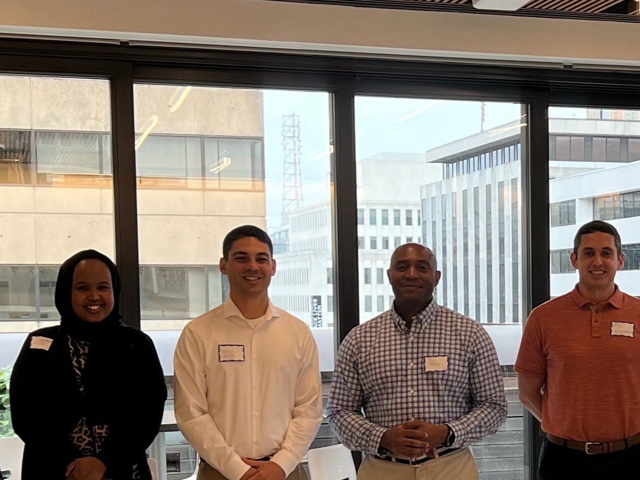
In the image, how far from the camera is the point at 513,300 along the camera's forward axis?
17.5 feet

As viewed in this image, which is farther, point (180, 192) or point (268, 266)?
point (180, 192)

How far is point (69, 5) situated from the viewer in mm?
4709

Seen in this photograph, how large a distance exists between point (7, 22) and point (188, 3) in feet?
2.36

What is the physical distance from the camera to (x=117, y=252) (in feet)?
16.3

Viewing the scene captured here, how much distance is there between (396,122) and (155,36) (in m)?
1.20

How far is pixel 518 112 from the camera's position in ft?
17.4

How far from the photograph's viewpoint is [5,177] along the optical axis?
5030mm

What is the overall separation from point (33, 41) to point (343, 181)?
4.79 ft

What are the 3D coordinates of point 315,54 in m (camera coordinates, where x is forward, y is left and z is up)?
(5.00, 0.01, 0.86)

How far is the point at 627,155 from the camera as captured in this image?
5.37m

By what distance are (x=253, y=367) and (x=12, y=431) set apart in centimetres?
179

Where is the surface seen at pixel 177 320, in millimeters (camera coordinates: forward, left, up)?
(5104, 639, -373)

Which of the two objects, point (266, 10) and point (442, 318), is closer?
point (442, 318)

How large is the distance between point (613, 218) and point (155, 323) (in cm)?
236

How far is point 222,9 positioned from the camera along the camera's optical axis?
4776mm

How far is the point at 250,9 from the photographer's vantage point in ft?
15.7

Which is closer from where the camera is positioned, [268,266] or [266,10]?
[268,266]

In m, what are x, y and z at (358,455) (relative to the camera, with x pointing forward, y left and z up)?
(5.17, -0.19, -1.05)

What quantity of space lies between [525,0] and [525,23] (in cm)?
53

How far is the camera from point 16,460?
492 centimetres
